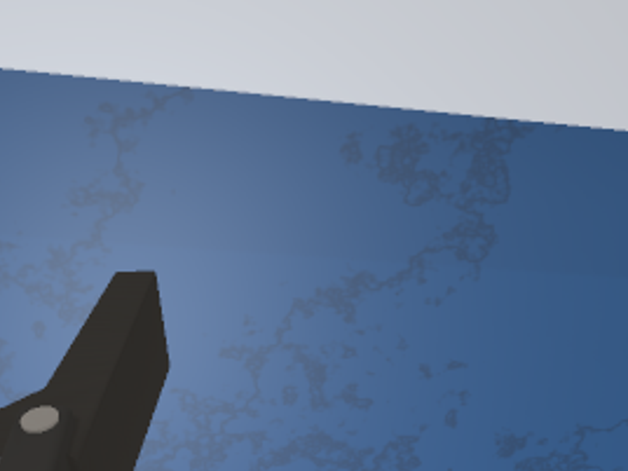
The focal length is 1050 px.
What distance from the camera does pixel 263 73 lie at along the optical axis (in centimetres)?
24.6

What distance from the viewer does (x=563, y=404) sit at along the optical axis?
34.7cm

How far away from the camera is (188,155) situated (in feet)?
0.98

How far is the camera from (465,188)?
30.7 centimetres

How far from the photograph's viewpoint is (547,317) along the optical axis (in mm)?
330

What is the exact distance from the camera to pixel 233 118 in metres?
0.29

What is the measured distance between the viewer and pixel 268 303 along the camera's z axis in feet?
1.05

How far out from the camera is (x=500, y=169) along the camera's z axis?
1.000 feet

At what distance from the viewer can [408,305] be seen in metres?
0.33
